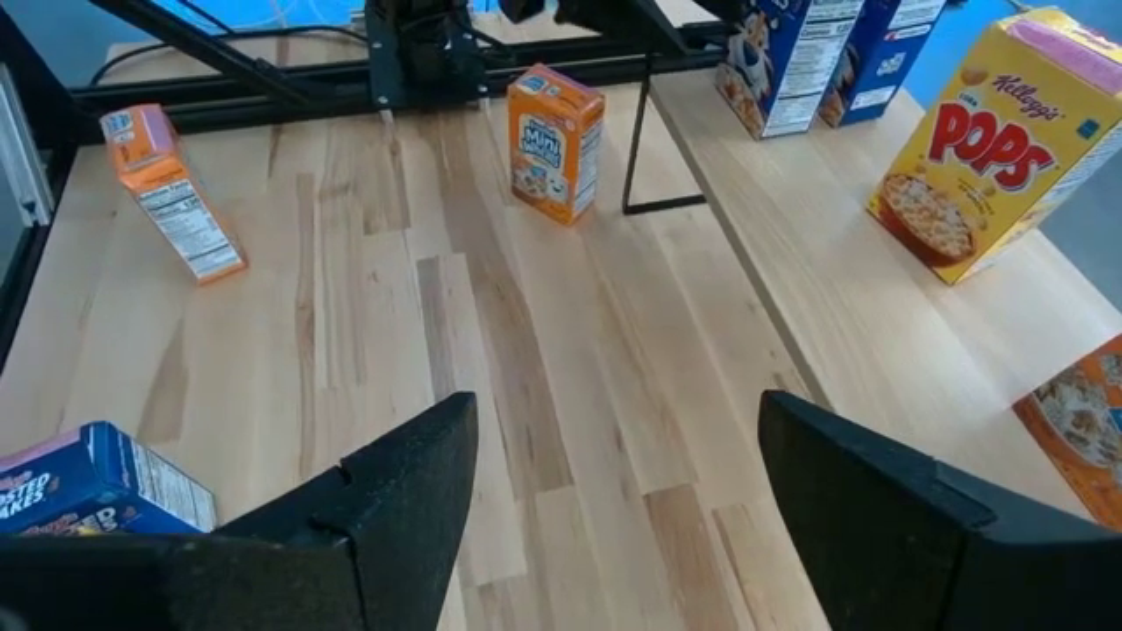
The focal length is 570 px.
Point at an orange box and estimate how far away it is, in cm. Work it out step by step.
Location: (142, 139)
Endpoints: (143, 209), (197, 178)
Span in pixels = √((197 − 143)² + (209 − 178)²) = 62 px
Actual span ≈ 4.3 cm
Depth = focal length × actual span ÷ span in pixels = 570 × 4.3 ÷ 62 = 39.5 cm
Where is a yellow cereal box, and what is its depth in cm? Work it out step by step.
Location: (1019, 132)
Endpoints: (949, 86), (1065, 195)
Span in pixels = √((1065 − 949)² + (195 − 86)²) = 159 px
Actual span ≈ 7.7 cm
Depth = focal length × actual span ÷ span in pixels = 570 × 7.7 ÷ 159 = 27.6 cm
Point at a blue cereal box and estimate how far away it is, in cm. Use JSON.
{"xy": [894, 27], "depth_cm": 34.6}
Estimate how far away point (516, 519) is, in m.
0.39
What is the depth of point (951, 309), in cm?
32.1
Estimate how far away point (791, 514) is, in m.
0.09
